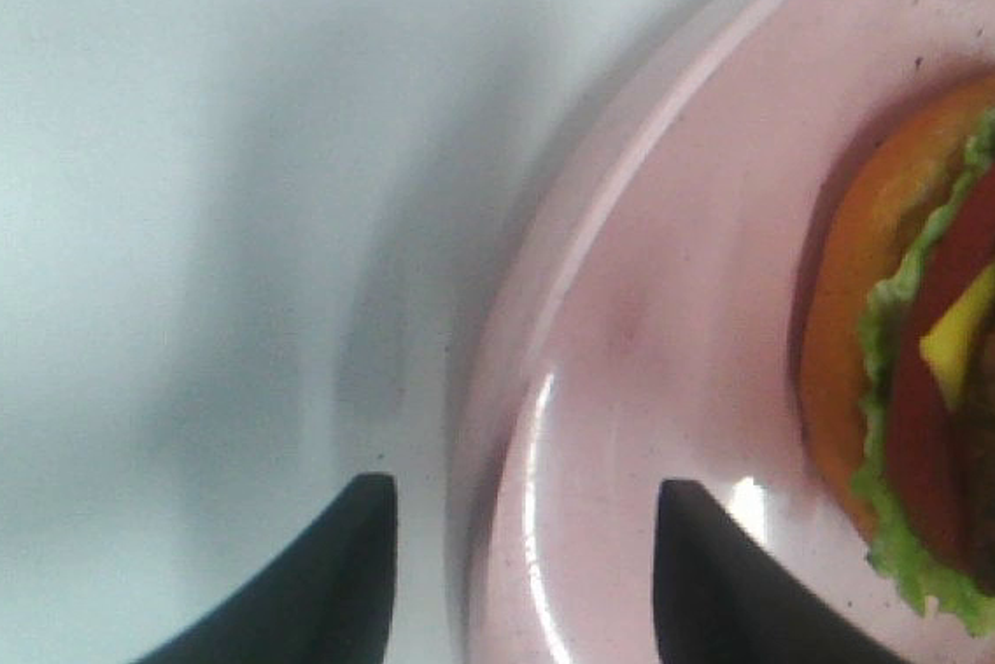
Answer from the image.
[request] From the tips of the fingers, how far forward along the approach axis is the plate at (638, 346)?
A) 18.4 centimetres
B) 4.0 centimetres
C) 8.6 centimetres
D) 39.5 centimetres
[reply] B
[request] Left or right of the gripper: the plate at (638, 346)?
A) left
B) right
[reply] B
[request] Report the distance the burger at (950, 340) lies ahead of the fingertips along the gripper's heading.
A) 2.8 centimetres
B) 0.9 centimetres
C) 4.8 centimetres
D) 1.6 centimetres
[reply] A
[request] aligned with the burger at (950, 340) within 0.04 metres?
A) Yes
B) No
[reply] B
